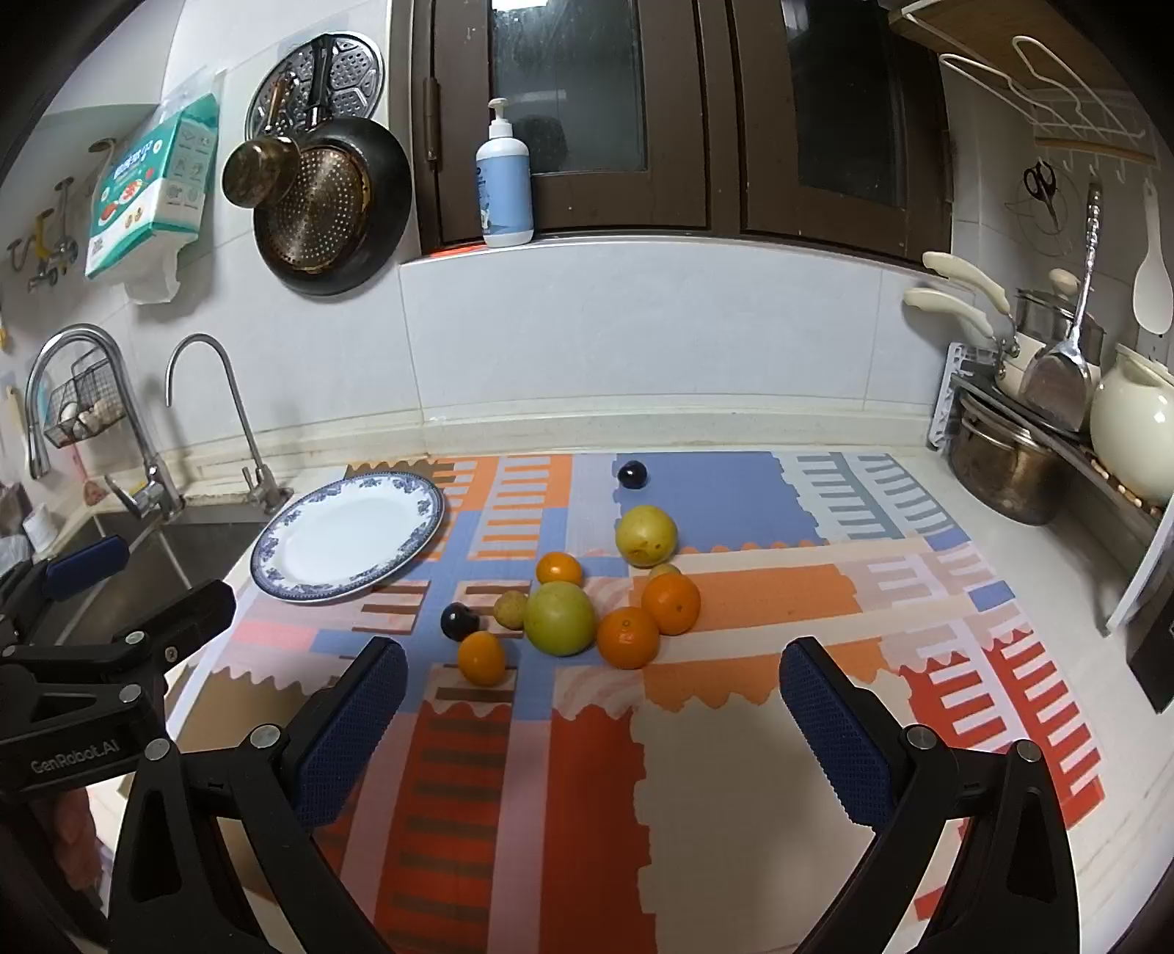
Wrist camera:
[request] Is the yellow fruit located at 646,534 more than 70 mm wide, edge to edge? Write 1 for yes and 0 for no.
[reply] 0
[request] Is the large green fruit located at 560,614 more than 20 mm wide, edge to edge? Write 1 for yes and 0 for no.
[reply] 1
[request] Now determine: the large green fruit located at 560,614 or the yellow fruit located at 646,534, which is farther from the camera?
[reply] The yellow fruit, by depth.
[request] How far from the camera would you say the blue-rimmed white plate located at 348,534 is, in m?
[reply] It's roughly 0.418 m from the lens.
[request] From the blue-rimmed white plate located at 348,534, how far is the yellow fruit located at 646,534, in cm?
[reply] They're about 30.2 cm apart.
